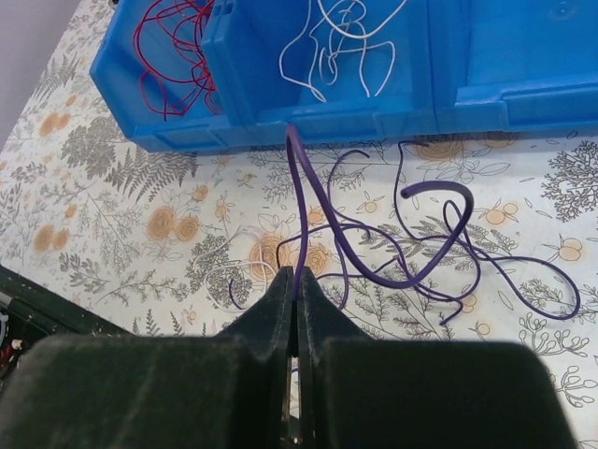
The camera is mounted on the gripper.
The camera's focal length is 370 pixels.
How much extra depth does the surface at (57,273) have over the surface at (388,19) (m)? 0.107
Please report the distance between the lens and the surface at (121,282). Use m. 0.394
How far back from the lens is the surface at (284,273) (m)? 0.133
